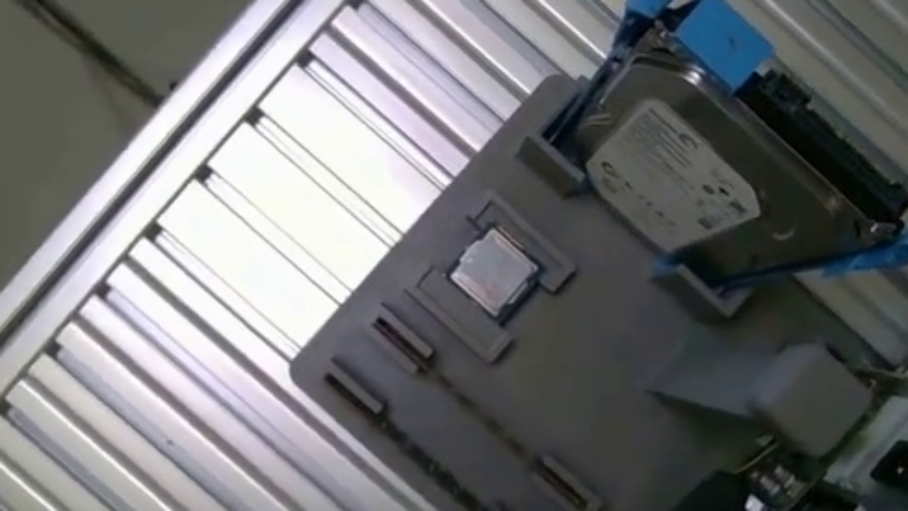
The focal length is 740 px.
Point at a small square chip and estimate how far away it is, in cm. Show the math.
Location: (492, 272)
Edges: (468, 246), (519, 297)
Apparent size = sqrt((519 - 468)**2 + (297 - 246)**2) = 72 px
Real size ~ 3.5 cm
Distance from the camera = focal length * real size / apparent size = 740 * 3.5 / 72 = 36.0 cm
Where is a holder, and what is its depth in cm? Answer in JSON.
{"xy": [609, 426], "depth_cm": 36.9}
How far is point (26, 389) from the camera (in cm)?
37.3
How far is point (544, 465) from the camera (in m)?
0.355
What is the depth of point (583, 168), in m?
0.345
